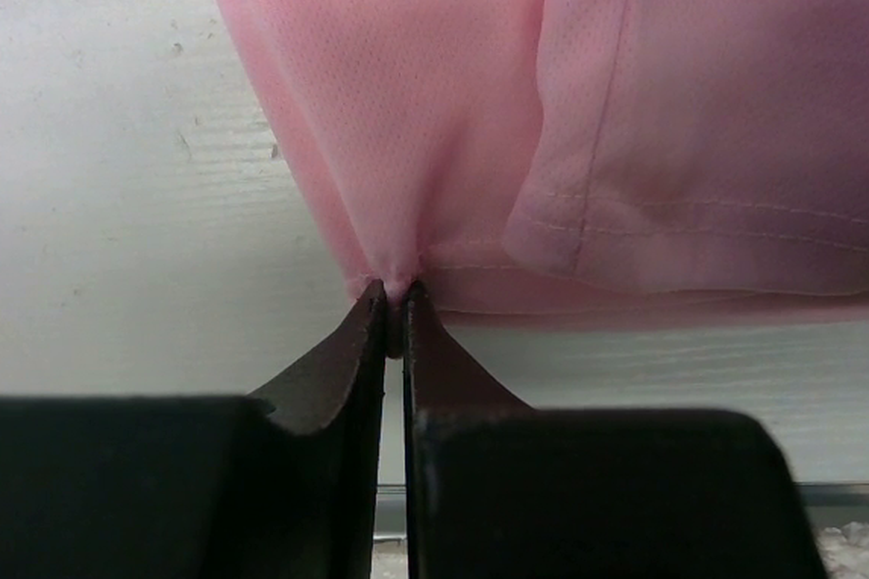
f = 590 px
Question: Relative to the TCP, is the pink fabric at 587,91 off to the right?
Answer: yep

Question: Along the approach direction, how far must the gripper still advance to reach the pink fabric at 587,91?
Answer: 1.8 cm

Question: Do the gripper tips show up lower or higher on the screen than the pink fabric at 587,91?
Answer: lower

